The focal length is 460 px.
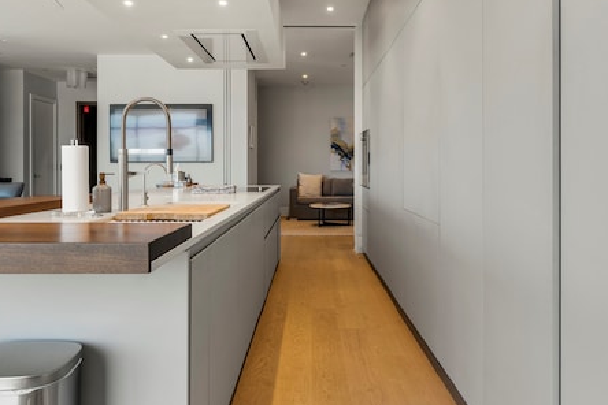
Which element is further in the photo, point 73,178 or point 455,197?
point 455,197

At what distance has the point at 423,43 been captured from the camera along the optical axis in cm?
263

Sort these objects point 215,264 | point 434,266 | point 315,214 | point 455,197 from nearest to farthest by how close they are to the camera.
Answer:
point 215,264 → point 455,197 → point 434,266 → point 315,214

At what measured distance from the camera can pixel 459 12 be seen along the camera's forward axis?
1987 mm

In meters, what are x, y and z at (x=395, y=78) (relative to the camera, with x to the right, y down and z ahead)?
(0.71, -0.96, 3.52)

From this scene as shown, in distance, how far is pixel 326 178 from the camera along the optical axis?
962cm

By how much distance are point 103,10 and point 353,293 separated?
116 inches

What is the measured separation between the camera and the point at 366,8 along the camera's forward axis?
527 cm

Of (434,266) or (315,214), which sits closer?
(434,266)

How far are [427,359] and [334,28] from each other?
4.73 meters

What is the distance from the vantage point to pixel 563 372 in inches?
48.2

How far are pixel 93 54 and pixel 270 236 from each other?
4939 millimetres

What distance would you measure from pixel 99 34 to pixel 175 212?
5.07 m

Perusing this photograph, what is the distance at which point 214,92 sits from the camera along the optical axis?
721 centimetres

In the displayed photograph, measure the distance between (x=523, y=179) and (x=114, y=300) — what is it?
1.26 metres

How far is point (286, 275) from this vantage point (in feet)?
15.1

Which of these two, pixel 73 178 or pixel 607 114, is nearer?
pixel 607 114

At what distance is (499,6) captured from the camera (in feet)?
5.08

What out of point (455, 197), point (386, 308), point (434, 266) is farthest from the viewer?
point (386, 308)

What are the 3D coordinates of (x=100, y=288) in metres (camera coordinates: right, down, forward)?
(-0.57, 0.24, 1.33)

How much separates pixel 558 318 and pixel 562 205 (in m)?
0.30

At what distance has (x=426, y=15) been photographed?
2.55 meters

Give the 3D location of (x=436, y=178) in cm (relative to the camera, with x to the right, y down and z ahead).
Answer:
(69, -13, 239)
